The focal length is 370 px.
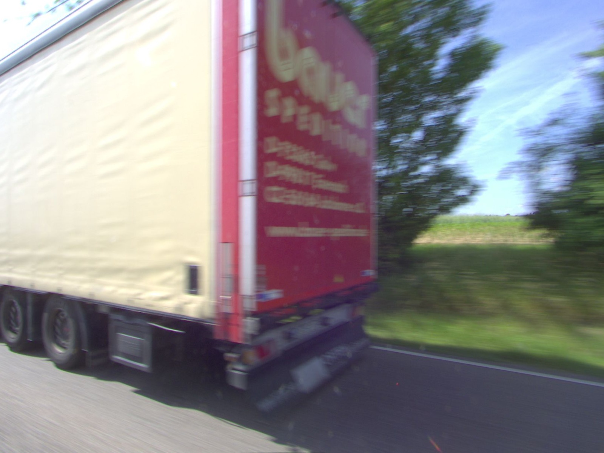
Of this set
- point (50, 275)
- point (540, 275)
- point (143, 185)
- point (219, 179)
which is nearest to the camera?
point (219, 179)

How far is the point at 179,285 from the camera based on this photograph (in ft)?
10.0

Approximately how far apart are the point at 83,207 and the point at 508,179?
720 centimetres

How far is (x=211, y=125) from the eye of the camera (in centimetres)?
290

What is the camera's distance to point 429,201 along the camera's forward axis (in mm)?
8415

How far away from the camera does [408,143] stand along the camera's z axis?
8455mm

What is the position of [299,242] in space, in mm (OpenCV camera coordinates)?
(-17, 107, 2607)

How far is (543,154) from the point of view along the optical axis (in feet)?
24.2

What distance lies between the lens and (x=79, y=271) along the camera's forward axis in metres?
3.89

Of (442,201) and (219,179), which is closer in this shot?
(219,179)

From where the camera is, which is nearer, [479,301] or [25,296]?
[25,296]

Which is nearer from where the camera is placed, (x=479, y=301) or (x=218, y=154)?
(x=218, y=154)

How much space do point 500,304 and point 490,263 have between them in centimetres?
143

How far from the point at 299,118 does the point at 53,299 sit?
13.1 ft

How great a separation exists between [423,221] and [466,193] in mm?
1077

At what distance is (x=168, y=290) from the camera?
312 centimetres

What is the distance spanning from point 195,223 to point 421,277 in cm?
589

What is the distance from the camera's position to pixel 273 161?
257cm

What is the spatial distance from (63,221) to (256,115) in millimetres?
2870

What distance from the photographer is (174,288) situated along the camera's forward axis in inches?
122

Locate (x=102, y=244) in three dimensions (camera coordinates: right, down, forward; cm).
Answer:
(-204, 17, 368)

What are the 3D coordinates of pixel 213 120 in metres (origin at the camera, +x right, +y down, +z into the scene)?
(-0.69, -0.80, 2.88)

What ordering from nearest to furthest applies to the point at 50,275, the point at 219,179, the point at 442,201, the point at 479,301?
the point at 219,179 < the point at 50,275 < the point at 479,301 < the point at 442,201
